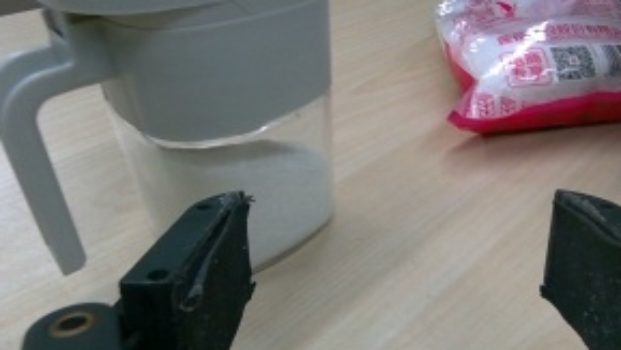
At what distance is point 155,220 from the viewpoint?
7.64 inches

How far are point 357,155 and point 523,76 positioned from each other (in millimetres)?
99

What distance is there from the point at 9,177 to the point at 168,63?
0.170 m

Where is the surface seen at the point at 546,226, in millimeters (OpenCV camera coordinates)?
(107, 23, 201)

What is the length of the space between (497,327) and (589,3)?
0.765 feet

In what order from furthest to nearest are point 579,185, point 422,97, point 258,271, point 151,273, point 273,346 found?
point 422,97, point 579,185, point 258,271, point 273,346, point 151,273

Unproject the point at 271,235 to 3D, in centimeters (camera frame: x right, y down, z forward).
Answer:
(-1.4, 2.3, 18.2)

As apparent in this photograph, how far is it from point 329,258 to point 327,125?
0.055 metres

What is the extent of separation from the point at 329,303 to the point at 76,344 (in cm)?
12.0

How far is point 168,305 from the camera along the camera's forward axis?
70 millimetres

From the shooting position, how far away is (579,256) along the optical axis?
7.1cm

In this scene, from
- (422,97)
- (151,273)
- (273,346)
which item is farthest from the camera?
(422,97)

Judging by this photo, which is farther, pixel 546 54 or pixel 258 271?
pixel 546 54

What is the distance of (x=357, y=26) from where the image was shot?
0.421 meters

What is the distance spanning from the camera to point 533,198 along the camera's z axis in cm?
21.7

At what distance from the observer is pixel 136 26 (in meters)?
0.129

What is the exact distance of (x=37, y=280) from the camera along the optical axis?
197 mm

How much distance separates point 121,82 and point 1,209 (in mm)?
135

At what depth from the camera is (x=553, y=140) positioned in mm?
257

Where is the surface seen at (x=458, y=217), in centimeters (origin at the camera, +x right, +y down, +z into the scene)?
(6.9, 2.0, 21.0)

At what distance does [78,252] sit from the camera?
165 mm

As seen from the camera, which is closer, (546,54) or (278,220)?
(278,220)

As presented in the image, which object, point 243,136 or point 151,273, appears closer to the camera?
point 151,273
